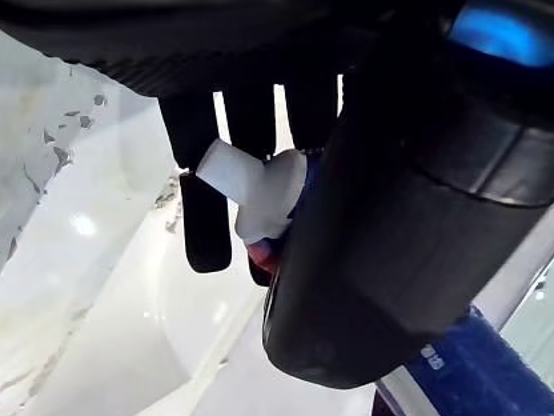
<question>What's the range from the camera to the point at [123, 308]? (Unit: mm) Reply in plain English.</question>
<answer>From the lens, the point at [123, 308] is about 554 mm away.</answer>
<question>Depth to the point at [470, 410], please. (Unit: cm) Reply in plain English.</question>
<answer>The point at [470, 410] sits 7.8 cm from the camera.</answer>
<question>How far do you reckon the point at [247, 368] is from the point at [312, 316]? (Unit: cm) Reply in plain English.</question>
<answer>Between the point at [247, 368] and the point at [312, 316], the distance is 64.8 cm.</answer>
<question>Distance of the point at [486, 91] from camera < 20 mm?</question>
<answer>no</answer>
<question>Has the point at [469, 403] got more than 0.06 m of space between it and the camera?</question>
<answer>yes</answer>
